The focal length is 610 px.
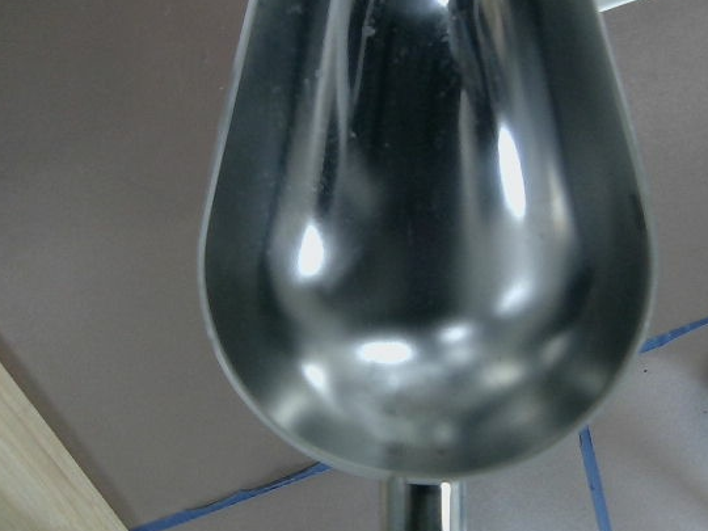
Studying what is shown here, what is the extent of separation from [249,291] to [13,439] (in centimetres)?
31.3

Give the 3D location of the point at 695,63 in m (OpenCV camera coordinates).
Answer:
(0.218, -0.129, 0.380)

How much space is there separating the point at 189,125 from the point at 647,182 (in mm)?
298

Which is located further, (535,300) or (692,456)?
(692,456)

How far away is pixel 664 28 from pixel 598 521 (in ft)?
1.255

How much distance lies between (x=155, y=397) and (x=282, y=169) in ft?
0.963

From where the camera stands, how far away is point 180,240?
1.224ft

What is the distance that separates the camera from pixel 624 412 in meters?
0.467

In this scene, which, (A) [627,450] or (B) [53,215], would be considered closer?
(B) [53,215]

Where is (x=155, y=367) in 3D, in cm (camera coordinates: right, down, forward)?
(-12.9, 6.6, 39.8)

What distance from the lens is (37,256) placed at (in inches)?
14.30

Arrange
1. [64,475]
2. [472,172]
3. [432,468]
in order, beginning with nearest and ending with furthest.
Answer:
1. [432,468]
2. [472,172]
3. [64,475]

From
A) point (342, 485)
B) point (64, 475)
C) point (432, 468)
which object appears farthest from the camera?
point (342, 485)

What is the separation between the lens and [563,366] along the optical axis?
0.484 ft

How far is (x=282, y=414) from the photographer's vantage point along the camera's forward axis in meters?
0.138

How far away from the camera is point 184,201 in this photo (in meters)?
0.365

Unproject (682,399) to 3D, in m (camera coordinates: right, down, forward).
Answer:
(0.257, 0.105, 0.470)

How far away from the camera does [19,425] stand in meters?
0.380

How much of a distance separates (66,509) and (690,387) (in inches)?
18.12

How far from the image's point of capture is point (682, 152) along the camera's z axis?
40.0cm

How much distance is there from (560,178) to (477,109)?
2.8 cm

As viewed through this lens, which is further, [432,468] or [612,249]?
[612,249]

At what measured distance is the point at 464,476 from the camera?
118 mm
